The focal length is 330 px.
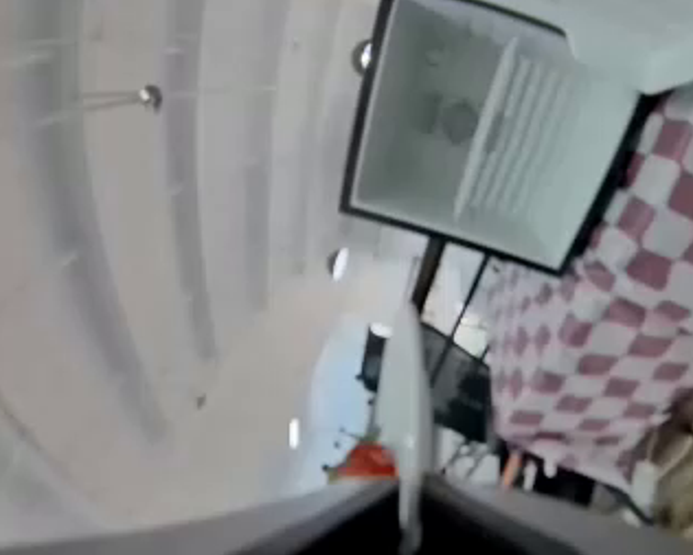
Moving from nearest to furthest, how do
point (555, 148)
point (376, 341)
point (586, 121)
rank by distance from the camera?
1. point (586, 121)
2. point (555, 148)
3. point (376, 341)

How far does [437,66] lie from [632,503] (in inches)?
57.60

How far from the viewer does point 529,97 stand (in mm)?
597

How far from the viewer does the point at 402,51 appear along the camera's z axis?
546 millimetres

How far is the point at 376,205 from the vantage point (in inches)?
24.17

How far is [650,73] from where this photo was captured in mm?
286

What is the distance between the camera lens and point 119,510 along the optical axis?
2.744 metres

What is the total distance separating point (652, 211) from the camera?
366 mm

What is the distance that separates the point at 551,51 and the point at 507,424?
2.576 feet

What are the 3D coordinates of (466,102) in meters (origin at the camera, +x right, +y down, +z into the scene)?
(0.241, -0.382, 0.644)

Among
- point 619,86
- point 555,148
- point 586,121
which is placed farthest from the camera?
point 555,148

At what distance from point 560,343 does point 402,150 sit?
53.8 cm

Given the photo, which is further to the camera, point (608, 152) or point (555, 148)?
point (555, 148)

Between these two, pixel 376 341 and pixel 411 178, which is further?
pixel 376 341

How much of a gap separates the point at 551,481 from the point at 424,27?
1.202 m

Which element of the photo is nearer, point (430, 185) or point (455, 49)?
point (455, 49)

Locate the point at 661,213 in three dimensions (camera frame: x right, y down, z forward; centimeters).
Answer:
(45.8, -11.2, 35.9)

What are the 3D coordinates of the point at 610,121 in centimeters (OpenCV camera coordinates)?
(43.2, -28.3, 43.4)

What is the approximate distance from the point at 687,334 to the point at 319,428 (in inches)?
181.86

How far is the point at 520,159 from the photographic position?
66.1 cm

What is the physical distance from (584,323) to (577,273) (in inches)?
4.22

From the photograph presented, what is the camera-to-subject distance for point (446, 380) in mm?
1209

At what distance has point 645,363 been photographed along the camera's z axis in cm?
47.6
